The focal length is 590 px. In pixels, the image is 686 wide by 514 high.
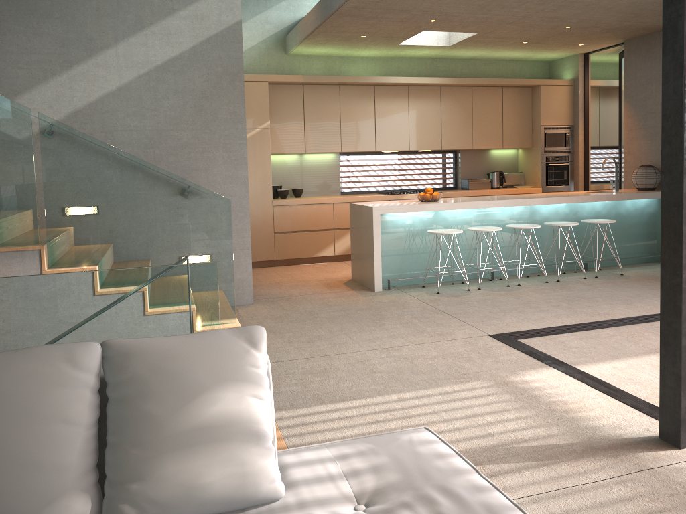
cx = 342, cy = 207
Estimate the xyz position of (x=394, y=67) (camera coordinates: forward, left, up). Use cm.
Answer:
(898, -78, 213)

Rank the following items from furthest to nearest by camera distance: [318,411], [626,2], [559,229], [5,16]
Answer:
[559,229]
[626,2]
[5,16]
[318,411]

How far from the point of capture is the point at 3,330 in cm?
212

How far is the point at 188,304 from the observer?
7.56ft

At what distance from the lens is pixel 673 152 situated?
2657mm

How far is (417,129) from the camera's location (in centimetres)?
873

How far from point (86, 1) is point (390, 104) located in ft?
14.7

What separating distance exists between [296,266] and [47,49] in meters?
4.08

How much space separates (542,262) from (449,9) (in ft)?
9.51

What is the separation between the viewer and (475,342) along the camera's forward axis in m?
4.40

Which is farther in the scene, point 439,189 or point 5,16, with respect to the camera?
point 439,189

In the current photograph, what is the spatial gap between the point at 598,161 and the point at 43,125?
358 inches

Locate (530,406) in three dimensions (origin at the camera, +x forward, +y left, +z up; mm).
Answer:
(3224, -1023, -1086)

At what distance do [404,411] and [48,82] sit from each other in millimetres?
4182

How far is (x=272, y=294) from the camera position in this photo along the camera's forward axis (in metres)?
6.26

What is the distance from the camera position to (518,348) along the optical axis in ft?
13.9

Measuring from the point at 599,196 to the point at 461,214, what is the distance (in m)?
1.75

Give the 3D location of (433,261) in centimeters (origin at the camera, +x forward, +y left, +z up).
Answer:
(661, -101, -60)

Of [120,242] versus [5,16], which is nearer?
[120,242]

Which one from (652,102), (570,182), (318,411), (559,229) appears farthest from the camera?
(570,182)

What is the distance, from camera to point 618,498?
2332mm

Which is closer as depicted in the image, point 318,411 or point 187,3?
point 318,411

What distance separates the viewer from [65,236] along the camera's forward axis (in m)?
4.11
